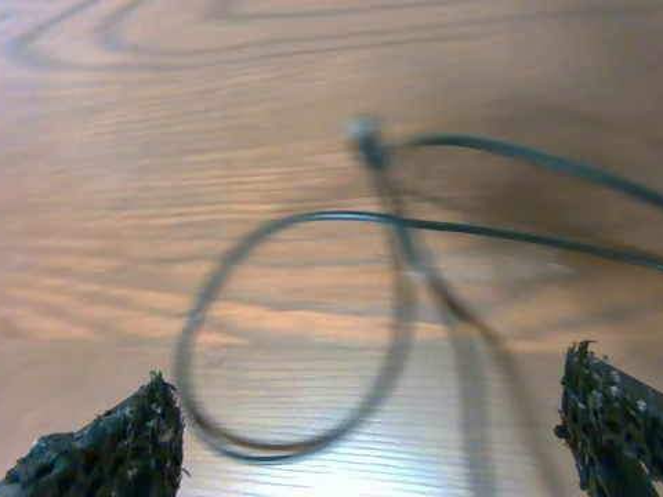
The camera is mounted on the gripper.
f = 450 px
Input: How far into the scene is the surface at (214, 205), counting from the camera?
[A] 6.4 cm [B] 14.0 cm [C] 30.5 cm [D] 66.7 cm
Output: [C]
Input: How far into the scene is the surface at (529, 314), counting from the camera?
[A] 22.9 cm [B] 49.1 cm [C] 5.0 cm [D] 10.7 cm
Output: [A]
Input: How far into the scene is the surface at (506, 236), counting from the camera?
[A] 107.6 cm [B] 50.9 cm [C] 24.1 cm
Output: [C]
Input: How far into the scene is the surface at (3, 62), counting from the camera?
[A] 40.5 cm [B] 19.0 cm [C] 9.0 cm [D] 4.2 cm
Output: [A]
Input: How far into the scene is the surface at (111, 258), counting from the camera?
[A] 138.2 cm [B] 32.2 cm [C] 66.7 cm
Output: [B]
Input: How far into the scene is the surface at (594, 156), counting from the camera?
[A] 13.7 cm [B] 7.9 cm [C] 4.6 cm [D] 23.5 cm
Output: [D]
